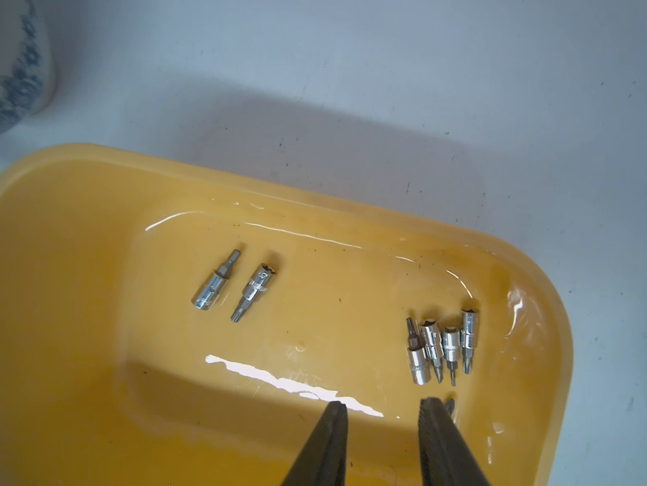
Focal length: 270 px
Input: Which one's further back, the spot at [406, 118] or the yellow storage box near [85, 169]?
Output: the spot at [406, 118]
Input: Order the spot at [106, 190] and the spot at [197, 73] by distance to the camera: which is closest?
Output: the spot at [106, 190]
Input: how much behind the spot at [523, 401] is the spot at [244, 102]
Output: 0.056 m
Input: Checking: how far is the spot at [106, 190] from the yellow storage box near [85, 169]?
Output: 0.023 m
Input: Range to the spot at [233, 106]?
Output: 0.179 m
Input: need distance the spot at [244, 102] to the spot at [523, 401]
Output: 0.222 m
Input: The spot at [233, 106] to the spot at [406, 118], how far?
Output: 0.109 m
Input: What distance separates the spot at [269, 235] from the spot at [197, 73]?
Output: 0.102 m
